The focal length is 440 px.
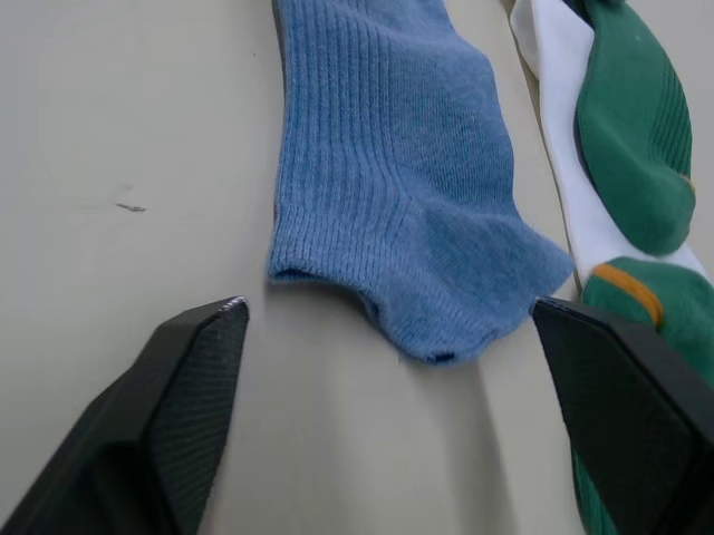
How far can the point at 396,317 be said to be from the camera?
11.1cm

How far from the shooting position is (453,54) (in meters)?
0.151

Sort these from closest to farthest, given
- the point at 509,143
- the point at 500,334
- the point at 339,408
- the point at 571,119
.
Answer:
the point at 339,408, the point at 500,334, the point at 509,143, the point at 571,119

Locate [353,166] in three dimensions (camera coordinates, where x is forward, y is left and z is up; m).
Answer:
(0.122, 0.001, 0.028)

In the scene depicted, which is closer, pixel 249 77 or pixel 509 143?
pixel 249 77

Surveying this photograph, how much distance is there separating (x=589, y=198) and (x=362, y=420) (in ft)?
0.468

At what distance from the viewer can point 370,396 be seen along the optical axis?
10.6 centimetres

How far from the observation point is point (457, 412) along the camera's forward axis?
0.383 feet

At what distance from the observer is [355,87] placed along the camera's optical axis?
0.421ft

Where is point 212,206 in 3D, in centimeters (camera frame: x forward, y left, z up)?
(10.2, 3.4, 1.4)

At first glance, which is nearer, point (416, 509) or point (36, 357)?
point (36, 357)

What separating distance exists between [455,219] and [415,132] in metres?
0.031

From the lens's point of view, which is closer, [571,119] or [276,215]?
[276,215]

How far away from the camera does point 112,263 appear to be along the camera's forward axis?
88mm

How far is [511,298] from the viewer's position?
131 mm

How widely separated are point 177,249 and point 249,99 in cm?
4.7

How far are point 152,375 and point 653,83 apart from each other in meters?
0.251

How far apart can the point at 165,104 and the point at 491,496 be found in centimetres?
12.9

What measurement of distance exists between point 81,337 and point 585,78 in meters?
0.222

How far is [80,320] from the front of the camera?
0.081 m

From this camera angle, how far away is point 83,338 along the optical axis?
0.080 meters

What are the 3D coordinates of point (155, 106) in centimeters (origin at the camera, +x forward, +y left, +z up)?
(10.4, 4.9, 3.8)

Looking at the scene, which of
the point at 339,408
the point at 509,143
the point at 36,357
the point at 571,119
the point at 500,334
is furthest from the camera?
the point at 571,119
